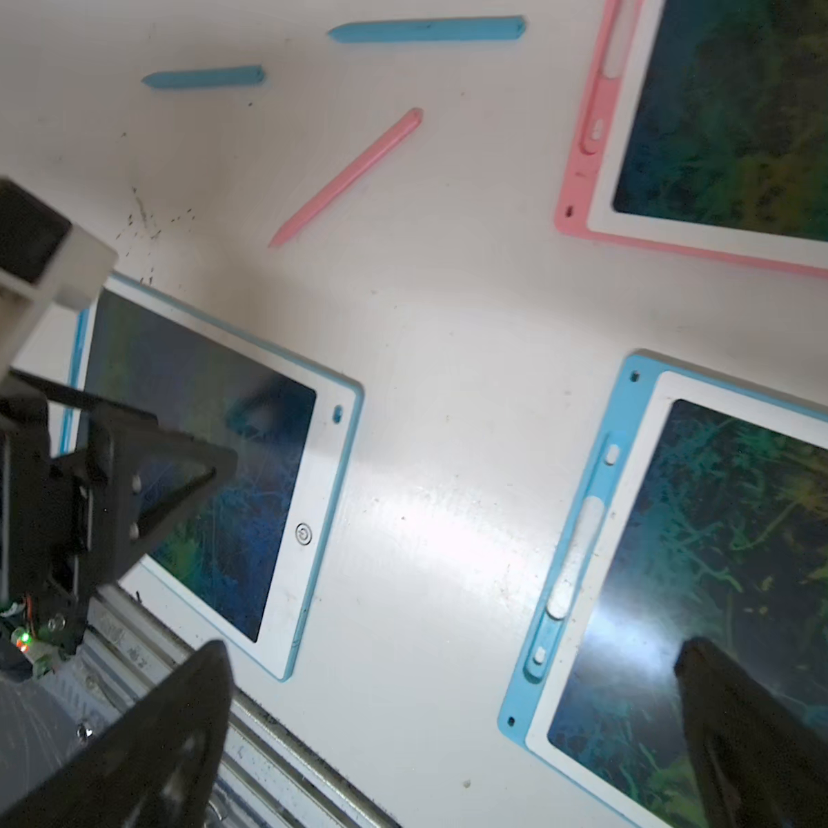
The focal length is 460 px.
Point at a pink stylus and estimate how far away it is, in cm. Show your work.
Location: (403, 127)
Endpoints: (270, 247), (422, 111)
Apparent span = √((422 − 270)² + (247 − 111)²) = 204 px
True span ≈ 11.9 cm
Depth = focal length × true span ÷ apparent span = 460 × 11.9 ÷ 204 = 26.8 cm
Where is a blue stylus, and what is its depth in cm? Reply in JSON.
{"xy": [463, 27], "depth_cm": 23.4}
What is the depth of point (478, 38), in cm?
23.1
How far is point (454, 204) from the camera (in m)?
0.24
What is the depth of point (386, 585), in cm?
26.5
